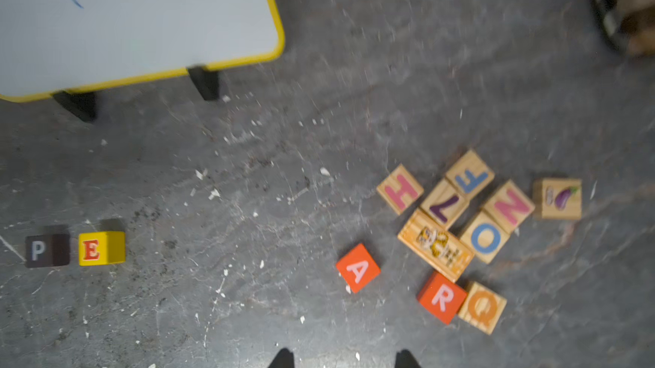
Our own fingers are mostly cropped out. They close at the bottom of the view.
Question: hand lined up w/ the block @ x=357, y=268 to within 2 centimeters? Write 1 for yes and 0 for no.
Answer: 0

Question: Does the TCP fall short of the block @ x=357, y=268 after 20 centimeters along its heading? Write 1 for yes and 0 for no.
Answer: 0

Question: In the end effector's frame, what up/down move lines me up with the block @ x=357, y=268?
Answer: down by 4.8 centimeters

